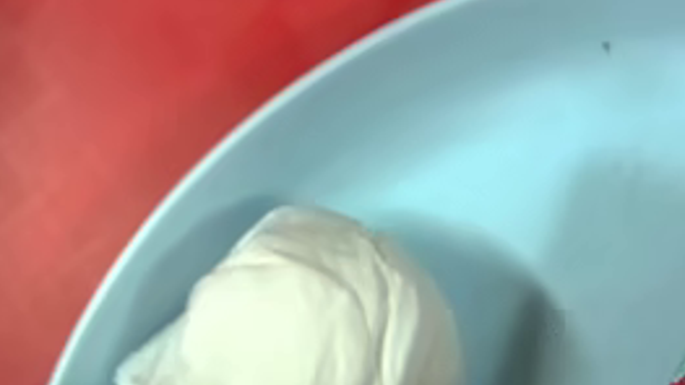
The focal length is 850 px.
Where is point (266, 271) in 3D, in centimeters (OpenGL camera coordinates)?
(-1.0, -1.0, -10.9)

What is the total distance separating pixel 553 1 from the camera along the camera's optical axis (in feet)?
0.361

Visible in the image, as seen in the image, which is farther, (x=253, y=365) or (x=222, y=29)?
(x=222, y=29)

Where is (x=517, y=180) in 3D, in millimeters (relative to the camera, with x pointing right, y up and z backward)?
(23, 1, -120)

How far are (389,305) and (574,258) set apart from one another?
27 mm

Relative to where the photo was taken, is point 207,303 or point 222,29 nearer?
point 207,303

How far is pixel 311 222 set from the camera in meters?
0.114

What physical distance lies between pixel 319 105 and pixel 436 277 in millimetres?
29

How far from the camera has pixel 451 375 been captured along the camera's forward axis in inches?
4.58

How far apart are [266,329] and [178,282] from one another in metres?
0.019

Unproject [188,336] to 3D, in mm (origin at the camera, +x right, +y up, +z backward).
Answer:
(-21, -19, -111)

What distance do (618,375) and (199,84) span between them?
0.075 m

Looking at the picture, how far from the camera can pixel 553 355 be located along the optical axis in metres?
0.120

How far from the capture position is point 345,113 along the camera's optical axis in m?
0.118

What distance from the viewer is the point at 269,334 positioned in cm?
10.8

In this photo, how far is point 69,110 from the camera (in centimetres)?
13.8

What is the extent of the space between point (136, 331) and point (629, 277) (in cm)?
6.8

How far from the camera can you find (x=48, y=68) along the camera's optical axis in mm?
139

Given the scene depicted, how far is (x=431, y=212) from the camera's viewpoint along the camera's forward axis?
0.122 meters
